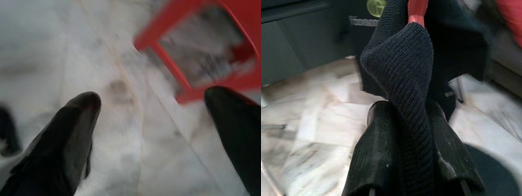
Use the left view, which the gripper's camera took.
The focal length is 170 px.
Need the closer of the red stool at pixel (195, 53) and the spot at pixel (118, 122) to the camera. Answer in a sentence.
Answer: Depth-wise, of the red stool at pixel (195, 53) and the spot at pixel (118, 122), the nearer is the spot at pixel (118, 122).
please estimate depth for the spot at pixel (65, 89)
Report lengths in centimeters. Answer in a sentence.
Answer: Relative to the camera, the spot at pixel (65, 89) sits at a depth of 60 cm.
Which is the far one, the spot at pixel (84, 114) or the spot at pixel (107, 36)? Answer in a sentence.
Answer: Of the spot at pixel (84, 114) and the spot at pixel (107, 36), the one with the larger depth is the spot at pixel (107, 36).
